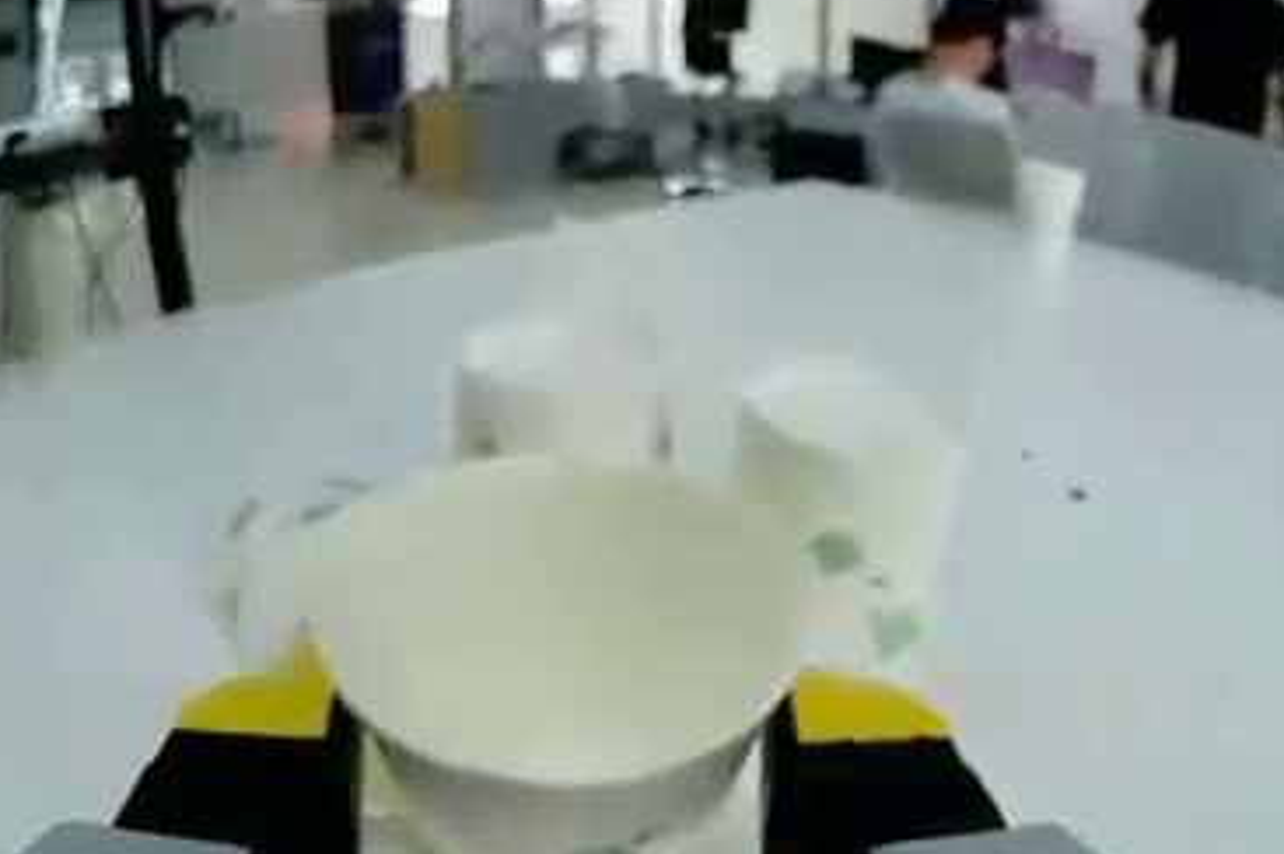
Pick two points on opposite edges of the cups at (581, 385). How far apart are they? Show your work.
Physical size ≈ 5.3 cm
Edges: (453, 385), (666, 385)
Size in pixels = 666 - 453 = 213 px
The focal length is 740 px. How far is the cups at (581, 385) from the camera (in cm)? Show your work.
Depth = focal length * physical size / size in pixels = 740 * 5.3 / 213 = 18.4 cm
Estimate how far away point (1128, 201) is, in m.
0.649
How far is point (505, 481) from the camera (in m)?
0.115
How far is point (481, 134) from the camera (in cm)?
506.9
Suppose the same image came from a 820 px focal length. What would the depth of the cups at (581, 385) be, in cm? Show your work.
Depth = focal length * physical size / size in pixels = 820 * 5.3 / 213 = 20.4 cm
